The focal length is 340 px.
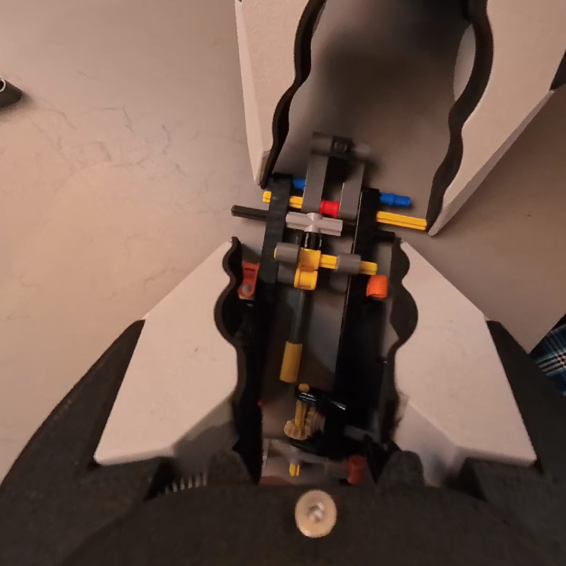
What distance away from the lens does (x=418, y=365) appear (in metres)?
0.075

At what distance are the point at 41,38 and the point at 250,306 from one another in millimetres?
157

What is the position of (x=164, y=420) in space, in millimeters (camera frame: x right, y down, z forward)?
(-22, 27, 69)

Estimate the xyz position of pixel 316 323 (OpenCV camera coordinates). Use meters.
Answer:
(0.016, 0.018, 0.152)

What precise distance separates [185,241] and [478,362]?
0.420ft

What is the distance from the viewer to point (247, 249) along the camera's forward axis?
0.156 meters

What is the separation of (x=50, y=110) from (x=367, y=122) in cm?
14.5

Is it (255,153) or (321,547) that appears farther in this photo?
(255,153)

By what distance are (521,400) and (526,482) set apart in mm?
17

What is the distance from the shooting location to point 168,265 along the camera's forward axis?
15.9 centimetres

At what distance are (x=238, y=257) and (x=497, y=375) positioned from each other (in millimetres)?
92

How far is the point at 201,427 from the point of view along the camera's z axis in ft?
0.221

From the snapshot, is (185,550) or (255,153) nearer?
(185,550)

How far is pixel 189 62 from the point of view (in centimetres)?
16.0

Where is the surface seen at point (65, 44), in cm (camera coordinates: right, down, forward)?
(-9.8, -11.0, 16.6)

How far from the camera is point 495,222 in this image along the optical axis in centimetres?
14.4

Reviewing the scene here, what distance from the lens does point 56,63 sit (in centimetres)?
16.6

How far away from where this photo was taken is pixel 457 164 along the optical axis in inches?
4.50

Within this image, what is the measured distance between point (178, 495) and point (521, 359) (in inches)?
2.95

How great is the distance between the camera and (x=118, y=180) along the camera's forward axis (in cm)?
16.2
